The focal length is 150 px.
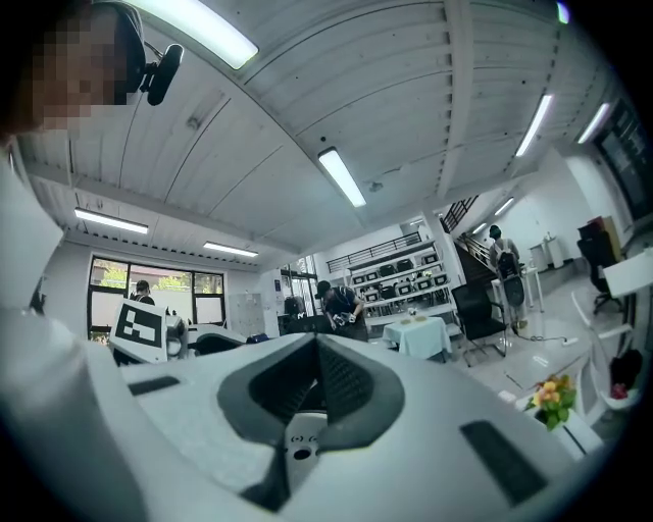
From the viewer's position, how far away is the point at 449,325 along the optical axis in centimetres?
229.6

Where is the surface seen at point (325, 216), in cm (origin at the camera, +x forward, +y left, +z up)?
(300.8, -16.5, 87.8)

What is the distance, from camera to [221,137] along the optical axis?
1144mm

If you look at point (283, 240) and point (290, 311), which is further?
point (290, 311)

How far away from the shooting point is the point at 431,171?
2098mm

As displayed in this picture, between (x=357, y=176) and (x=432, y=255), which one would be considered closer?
(x=357, y=176)

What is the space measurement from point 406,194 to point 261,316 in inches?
188.13

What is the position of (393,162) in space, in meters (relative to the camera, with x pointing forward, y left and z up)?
(1.889, -1.099, 1.426)

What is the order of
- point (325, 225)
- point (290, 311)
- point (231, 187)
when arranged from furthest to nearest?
point (290, 311) > point (325, 225) > point (231, 187)

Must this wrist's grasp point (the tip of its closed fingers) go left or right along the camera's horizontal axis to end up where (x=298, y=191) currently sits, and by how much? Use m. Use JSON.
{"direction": "left", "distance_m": 0.282}

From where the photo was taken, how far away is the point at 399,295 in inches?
105.62

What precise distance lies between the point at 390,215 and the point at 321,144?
2.417 m

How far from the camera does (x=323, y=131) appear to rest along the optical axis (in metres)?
1.355

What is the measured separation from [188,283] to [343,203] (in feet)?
13.711

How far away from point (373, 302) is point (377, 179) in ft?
7.327

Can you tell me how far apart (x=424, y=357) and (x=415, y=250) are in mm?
2059

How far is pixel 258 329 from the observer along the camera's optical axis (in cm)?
401.5

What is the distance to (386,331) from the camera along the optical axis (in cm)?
211.9

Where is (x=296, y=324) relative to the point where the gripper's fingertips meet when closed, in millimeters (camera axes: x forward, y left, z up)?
(948, 146, -409)

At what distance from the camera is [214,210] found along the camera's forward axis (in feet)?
6.999

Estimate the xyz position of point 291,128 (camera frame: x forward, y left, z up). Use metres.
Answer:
(1.276, 0.267, 1.340)

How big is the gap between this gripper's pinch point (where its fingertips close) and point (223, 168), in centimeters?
211.6

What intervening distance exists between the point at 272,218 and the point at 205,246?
133.0cm

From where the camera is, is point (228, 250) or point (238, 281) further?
point (238, 281)

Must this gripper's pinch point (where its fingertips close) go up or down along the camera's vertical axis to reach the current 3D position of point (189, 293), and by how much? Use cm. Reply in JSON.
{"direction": "down", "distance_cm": 78.6}

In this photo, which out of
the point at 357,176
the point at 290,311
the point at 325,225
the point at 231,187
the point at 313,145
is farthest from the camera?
the point at 290,311

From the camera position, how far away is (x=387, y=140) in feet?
5.009
